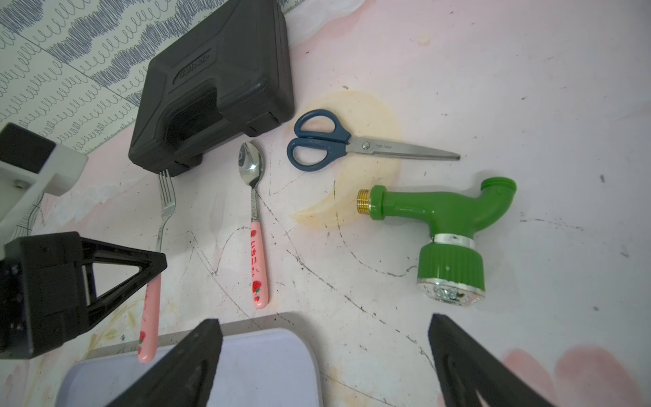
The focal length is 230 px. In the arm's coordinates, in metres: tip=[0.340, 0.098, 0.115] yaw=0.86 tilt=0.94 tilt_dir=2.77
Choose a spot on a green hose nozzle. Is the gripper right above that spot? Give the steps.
Green hose nozzle: at (448, 225)
Spot straight below the gripper: (375, 318)
Error right in the picture ≈ 0.060 m
Error up in the picture ≈ 0.057 m
Picture right, in the arm's axes = (cos(yaw), sin(yaw)) = (cos(0.86), sin(0.86)) = (0.652, 0.758)
Picture up, in the arm's axes = (-sin(yaw), cos(yaw)) = (-0.758, 0.652)
Move = error right × picture right + error up × picture up = 0.060 × (0.652, 0.758) + 0.057 × (-0.758, 0.652) = (-0.004, 0.083) m
New position = tip + move = (0.340, 0.098) + (-0.004, 0.083) = (0.336, 0.181) m
Distance to move = √((-0.004)² + 0.083²) = 0.083 m
Lined up (within 0.02 m)? 0.083 ≥ 0.02, so no
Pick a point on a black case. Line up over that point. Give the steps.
Black case: at (211, 80)
Spot straight below the gripper: (375, 318)
Error right in the picture ≈ -0.160 m
Error up in the picture ≈ 0.235 m
Picture right, in the arm's axes = (cos(yaw), sin(yaw)) = (cos(0.86), sin(0.86)) = (0.652, 0.758)
Picture up, in the arm's axes = (-sin(yaw), cos(yaw)) = (-0.758, 0.652)
Move = error right × picture right + error up × picture up = -0.160 × (0.652, 0.758) + 0.235 × (-0.758, 0.652) = (-0.282, 0.032) m
New position = tip + move = (0.340, 0.098) + (-0.282, 0.032) = (0.058, 0.130) m
Distance to move = √((-0.282)² + 0.032²) = 0.284 m
Lined up before moving (within 0.02 m)? 0.284 ≥ 0.02, so no
